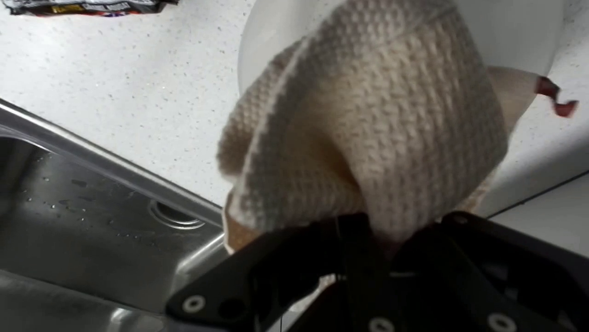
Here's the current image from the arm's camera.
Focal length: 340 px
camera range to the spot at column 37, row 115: 13.6 in
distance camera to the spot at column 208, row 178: 15.7 in
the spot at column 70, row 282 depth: 24.3 in
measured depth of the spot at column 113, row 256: 26.6 in
